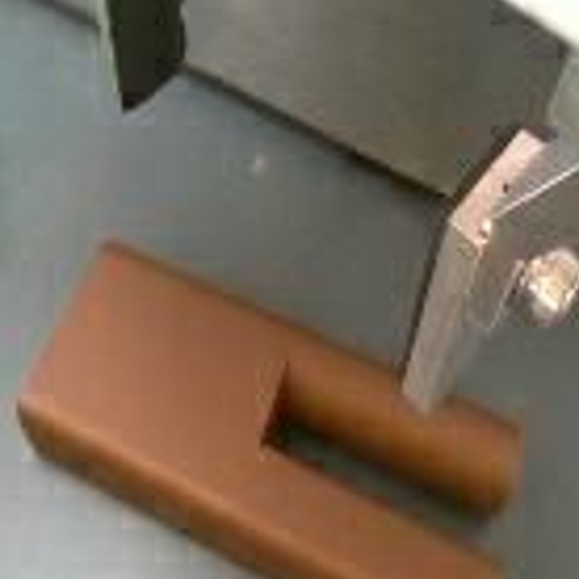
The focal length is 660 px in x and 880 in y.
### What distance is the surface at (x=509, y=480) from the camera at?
about 0.202 metres

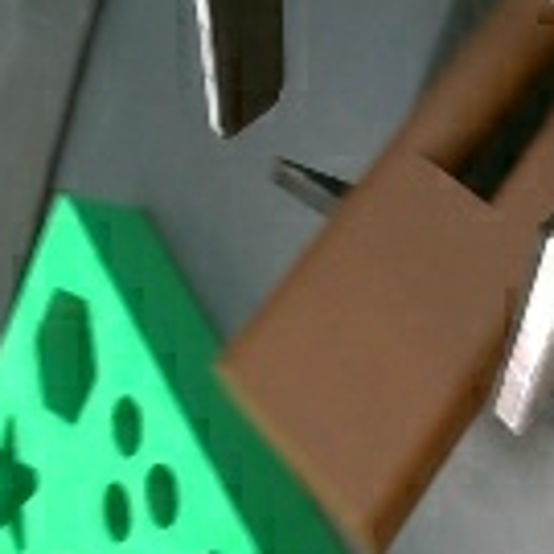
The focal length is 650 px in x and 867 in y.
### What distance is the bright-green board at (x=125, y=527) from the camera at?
about 0.313 metres

